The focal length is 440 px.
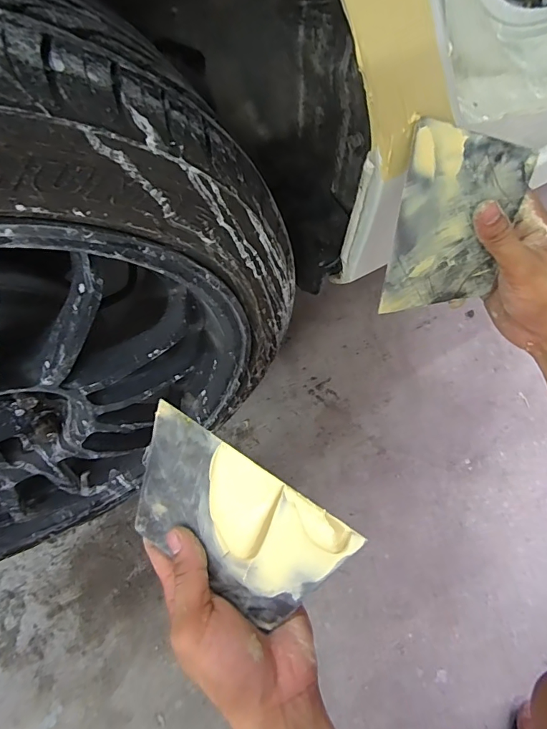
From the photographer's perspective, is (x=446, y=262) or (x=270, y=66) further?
(x=270, y=66)

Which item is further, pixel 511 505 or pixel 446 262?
pixel 511 505

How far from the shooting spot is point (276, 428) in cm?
69.1

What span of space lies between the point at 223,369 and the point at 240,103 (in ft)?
0.948

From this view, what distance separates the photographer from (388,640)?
0.575 metres

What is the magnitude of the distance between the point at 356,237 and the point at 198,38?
25.1 centimetres

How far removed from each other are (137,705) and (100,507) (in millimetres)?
240

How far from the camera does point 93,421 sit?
0.418 metres

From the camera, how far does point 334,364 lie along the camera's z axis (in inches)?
29.14

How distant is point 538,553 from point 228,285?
600 mm

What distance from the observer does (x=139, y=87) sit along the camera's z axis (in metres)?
0.219

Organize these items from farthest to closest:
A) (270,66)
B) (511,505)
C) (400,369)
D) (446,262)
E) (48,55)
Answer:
(400,369) > (511,505) > (270,66) > (446,262) > (48,55)

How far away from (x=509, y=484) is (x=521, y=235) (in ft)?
1.503

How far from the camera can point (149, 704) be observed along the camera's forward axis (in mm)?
534

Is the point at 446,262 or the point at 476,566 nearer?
the point at 446,262

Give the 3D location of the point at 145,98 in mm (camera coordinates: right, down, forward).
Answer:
(-64, -134, 220)

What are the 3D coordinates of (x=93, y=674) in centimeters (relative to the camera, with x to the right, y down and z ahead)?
(-22.5, 38.8, 54.6)

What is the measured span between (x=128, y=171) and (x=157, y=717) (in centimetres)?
61.3

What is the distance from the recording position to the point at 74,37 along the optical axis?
0.204 metres

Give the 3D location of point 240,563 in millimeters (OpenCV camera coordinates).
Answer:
(-20, 125, 273)

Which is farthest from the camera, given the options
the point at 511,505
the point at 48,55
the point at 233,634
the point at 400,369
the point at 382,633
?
the point at 400,369

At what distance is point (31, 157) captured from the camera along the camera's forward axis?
0.190 meters

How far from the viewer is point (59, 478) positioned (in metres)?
0.459
